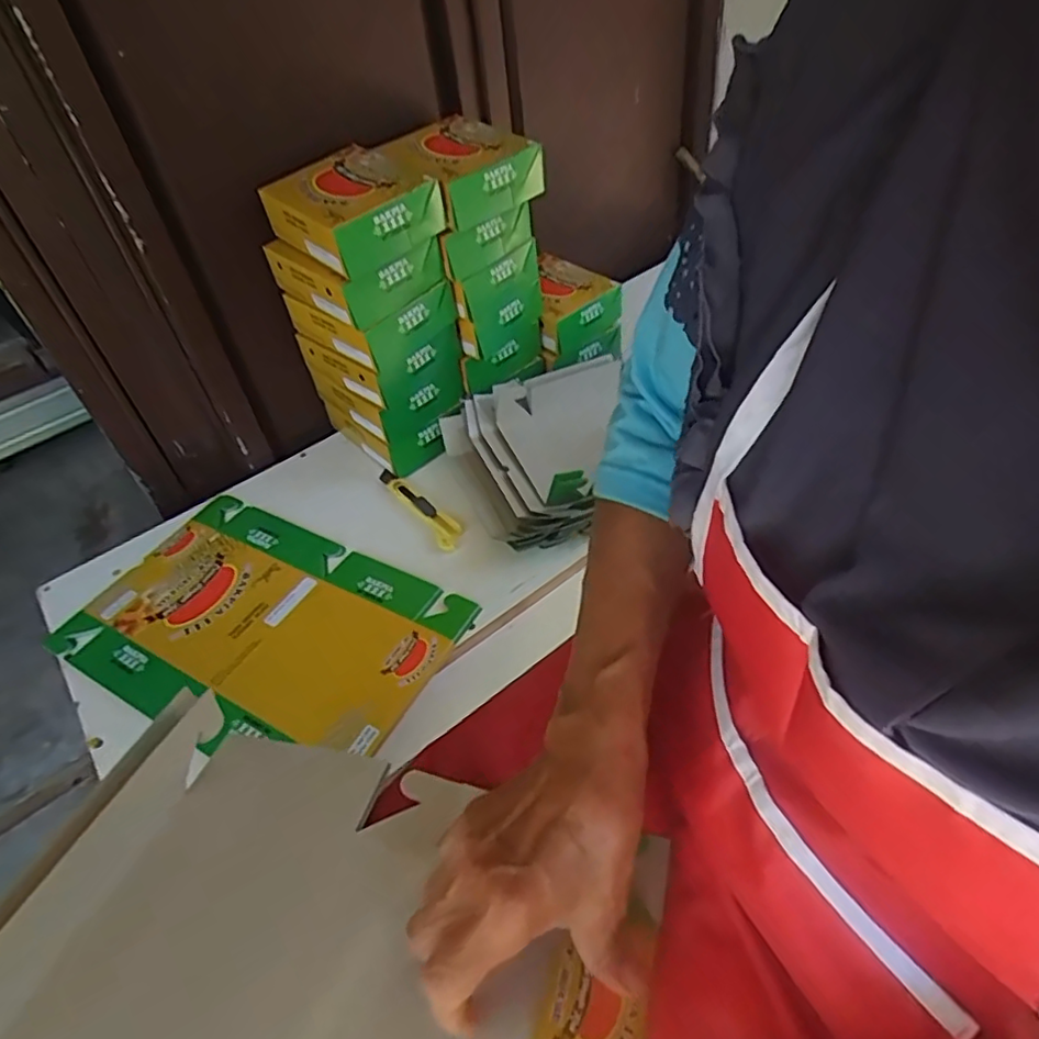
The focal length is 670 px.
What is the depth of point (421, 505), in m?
0.81
